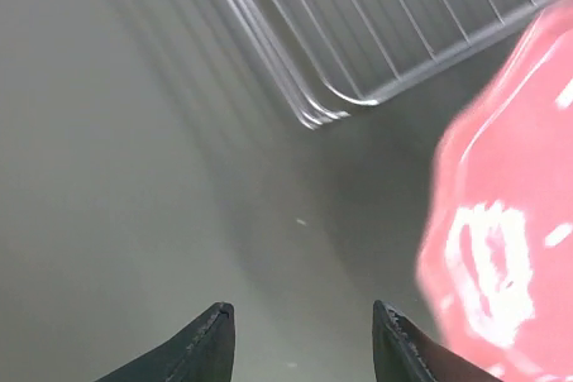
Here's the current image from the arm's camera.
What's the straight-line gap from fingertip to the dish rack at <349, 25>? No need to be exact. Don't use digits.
Two hundred fifty-eight millimetres

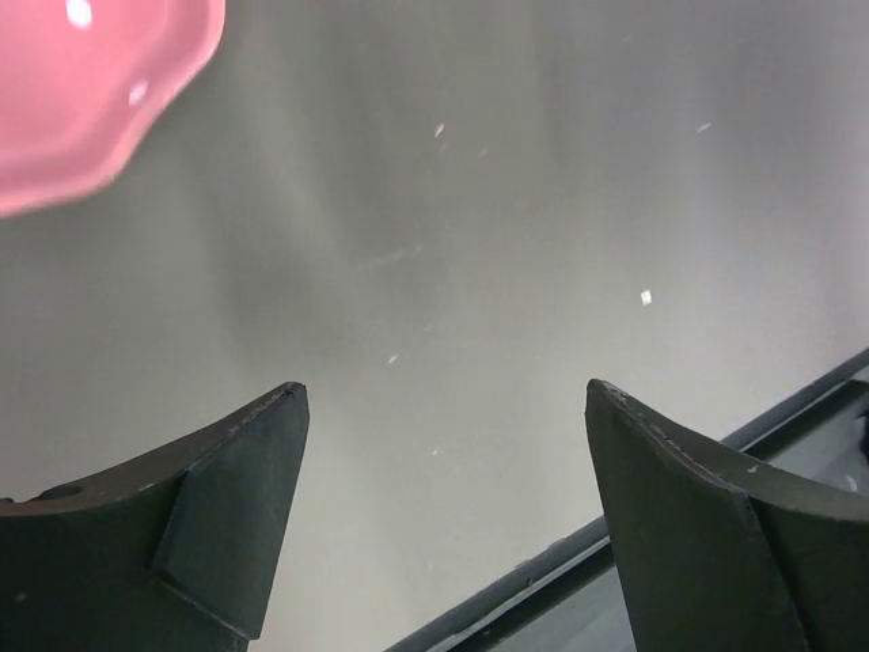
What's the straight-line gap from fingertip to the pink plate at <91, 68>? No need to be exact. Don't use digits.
One hundred thirty-four millimetres

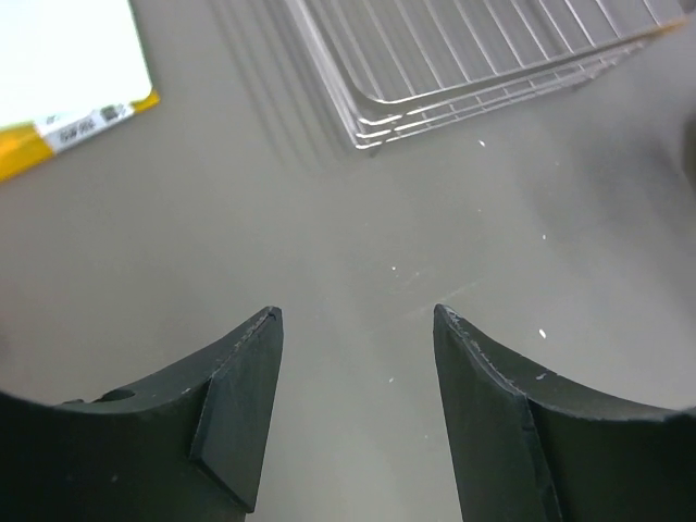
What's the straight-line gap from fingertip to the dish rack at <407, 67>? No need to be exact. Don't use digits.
Three hundred forty-three millimetres

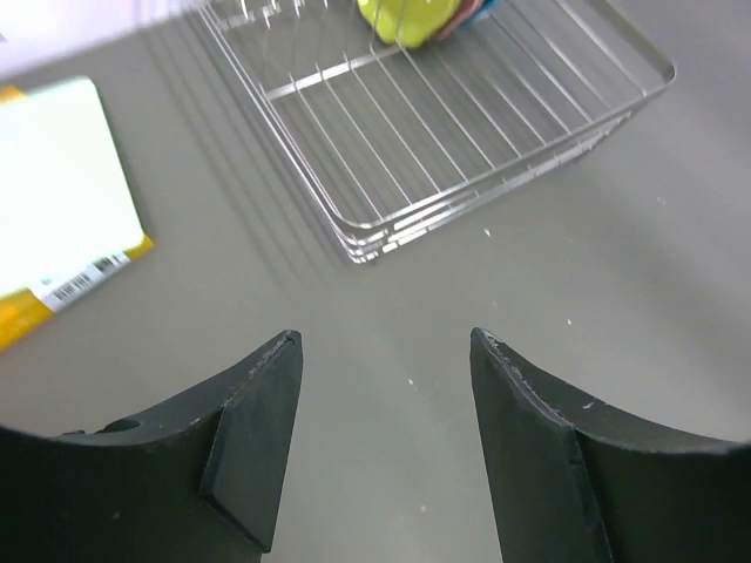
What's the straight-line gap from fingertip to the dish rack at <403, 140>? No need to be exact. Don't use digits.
Three hundred forty-four millimetres

